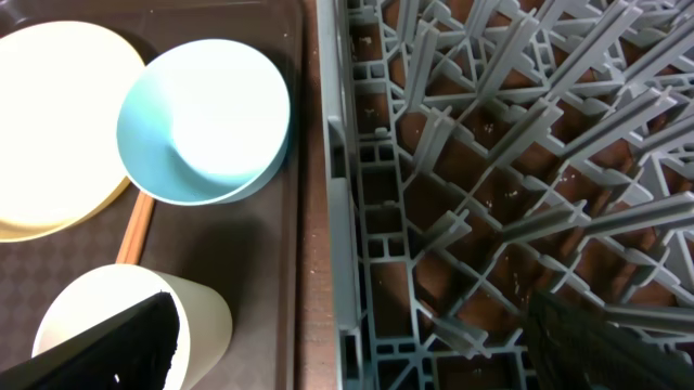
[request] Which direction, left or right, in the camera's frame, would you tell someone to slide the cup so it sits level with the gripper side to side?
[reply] Right
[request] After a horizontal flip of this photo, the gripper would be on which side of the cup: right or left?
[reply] Left
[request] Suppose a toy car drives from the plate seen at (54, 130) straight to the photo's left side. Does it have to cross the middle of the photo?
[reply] No
